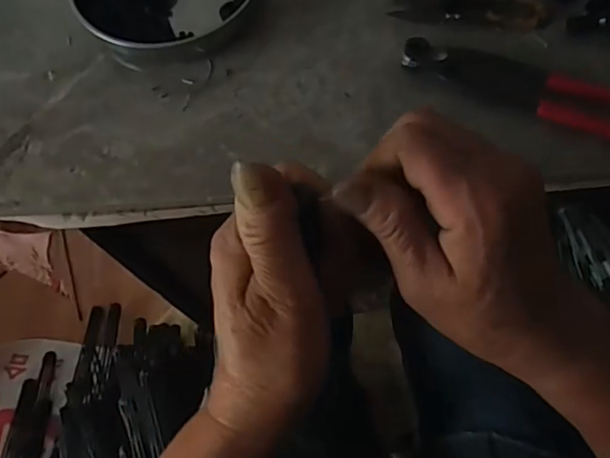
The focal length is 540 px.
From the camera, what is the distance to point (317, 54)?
401 millimetres

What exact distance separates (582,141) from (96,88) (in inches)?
13.55

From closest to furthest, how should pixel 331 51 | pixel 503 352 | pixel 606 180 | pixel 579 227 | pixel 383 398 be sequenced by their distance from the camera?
pixel 503 352
pixel 606 180
pixel 331 51
pixel 383 398
pixel 579 227

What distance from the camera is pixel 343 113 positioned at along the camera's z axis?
14.93 inches

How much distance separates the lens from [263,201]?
205 millimetres

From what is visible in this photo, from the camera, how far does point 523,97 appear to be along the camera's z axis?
364 mm

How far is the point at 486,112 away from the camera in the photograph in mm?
365

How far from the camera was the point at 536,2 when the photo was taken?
0.40 m

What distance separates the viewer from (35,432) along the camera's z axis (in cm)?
107.6

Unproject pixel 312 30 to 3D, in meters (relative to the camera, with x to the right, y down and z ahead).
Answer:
(0.006, -0.152, 0.408)

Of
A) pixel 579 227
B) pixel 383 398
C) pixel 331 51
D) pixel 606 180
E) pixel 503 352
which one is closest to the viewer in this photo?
pixel 503 352

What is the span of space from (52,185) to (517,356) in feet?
1.00

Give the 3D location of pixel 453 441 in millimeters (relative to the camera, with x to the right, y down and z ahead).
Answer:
(128, 182, 468)

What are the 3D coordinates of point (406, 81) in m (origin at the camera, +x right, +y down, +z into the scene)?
(0.072, -0.106, 0.379)

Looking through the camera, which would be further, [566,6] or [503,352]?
[566,6]

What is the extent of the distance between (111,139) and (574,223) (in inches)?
40.42

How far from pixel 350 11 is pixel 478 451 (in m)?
0.37

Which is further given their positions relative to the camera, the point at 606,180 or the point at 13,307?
the point at 13,307

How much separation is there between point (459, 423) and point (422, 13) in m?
0.34

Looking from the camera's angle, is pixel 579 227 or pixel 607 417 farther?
pixel 579 227

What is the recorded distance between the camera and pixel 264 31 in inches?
16.18

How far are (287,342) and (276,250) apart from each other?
1.48 inches

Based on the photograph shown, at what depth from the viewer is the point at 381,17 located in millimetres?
409
